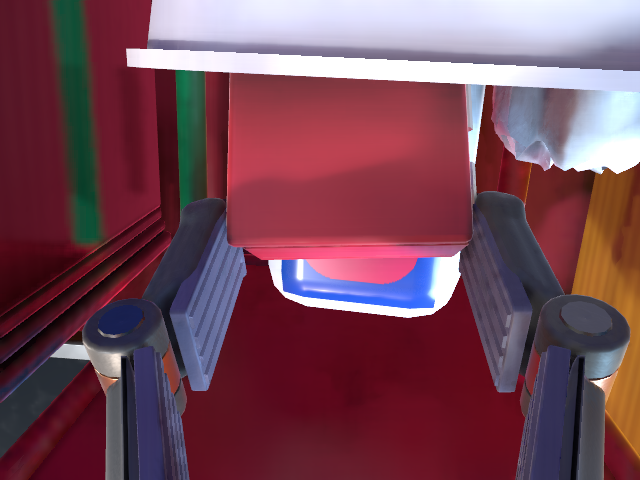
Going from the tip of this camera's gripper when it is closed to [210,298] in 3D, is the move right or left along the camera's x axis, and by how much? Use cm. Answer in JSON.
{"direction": "left", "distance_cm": 3.2}

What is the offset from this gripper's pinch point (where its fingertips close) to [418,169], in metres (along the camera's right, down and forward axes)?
(0.016, -0.022, -0.006)

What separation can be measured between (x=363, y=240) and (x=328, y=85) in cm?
4.0

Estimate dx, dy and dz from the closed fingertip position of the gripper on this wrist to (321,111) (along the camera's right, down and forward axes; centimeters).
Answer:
(-0.7, -3.7, -0.2)

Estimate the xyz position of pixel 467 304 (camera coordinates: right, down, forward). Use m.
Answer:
(0.138, 0.060, 0.505)

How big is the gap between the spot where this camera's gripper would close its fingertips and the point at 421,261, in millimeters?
59

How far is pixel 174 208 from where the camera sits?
0.708m

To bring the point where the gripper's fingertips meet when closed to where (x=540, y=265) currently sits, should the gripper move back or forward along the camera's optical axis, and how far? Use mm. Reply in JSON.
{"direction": "back", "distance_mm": 25}

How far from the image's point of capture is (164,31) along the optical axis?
124mm

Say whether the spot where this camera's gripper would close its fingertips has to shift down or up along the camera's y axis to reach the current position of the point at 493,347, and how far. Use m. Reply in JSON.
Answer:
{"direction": "down", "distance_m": 0.018}

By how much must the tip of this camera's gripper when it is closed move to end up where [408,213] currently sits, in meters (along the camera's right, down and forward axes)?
(0.014, -0.011, -0.008)

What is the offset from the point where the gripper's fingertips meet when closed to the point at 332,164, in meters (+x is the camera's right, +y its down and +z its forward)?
(-0.004, -0.023, -0.004)

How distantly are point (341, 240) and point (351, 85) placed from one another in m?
0.039

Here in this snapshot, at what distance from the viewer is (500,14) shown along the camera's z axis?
4.43 inches

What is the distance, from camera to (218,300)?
0.418ft

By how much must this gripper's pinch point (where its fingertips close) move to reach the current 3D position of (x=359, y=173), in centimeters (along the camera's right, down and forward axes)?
(0.2, -2.1, -0.5)

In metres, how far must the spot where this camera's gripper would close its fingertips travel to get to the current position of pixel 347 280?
0.059

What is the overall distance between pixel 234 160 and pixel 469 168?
0.058 meters

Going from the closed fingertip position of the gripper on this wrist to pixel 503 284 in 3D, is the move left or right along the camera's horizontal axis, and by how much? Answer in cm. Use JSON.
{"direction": "right", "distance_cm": 2.9}

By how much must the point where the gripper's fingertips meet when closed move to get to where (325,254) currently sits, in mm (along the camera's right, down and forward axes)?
(-6, -1, 12)
